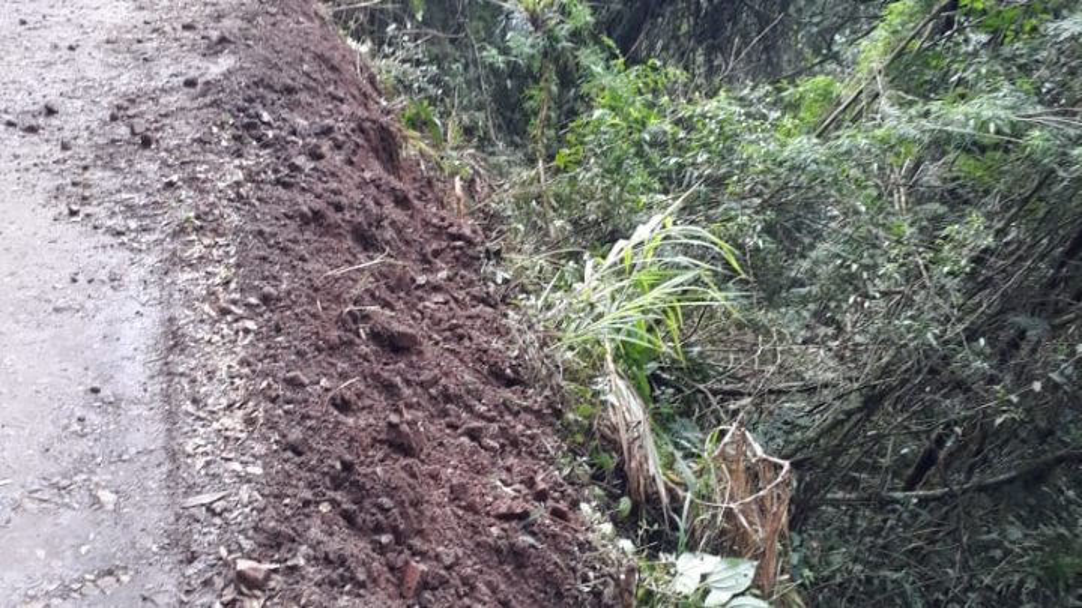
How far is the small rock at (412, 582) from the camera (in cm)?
262.9
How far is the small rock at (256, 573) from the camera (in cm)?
235.4
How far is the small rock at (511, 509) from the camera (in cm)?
307.4
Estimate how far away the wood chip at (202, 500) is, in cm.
253.9
